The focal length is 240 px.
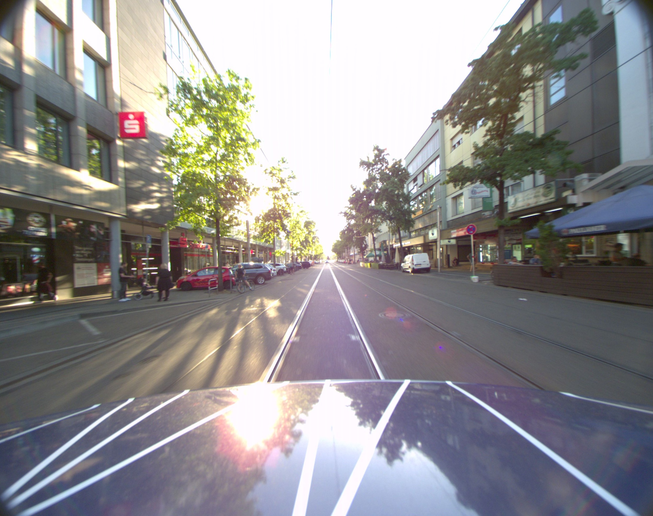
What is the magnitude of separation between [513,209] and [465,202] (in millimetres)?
9441

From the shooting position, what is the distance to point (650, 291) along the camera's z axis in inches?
223

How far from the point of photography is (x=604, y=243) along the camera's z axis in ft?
36.5

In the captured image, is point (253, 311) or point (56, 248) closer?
point (253, 311)

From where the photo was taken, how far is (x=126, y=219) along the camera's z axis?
1165 cm

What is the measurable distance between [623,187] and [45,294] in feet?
81.2

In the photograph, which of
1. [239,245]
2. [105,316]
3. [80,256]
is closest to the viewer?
[105,316]

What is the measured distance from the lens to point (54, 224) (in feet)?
29.0

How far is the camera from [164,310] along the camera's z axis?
914cm

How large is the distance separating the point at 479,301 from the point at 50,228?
1572 centimetres

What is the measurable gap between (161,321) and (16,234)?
566 centimetres

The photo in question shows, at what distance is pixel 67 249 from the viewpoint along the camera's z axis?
11.9 metres

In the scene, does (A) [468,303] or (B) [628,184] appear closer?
(A) [468,303]

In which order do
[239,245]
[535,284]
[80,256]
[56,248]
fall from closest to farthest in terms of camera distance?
1. [535,284]
2. [56,248]
3. [80,256]
4. [239,245]

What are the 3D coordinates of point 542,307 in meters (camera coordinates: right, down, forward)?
(6.39, 1.48, 6.86)

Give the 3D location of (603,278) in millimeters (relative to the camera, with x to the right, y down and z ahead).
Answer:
(7880, 584, 6623)

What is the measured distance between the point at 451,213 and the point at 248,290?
70.4 feet

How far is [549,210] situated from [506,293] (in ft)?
19.4

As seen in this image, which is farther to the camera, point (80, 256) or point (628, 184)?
point (80, 256)

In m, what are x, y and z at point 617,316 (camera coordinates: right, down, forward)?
(7.07, 1.42, 5.63)

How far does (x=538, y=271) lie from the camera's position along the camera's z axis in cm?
864

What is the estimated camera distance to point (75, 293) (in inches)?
478

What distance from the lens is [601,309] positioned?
6398 millimetres
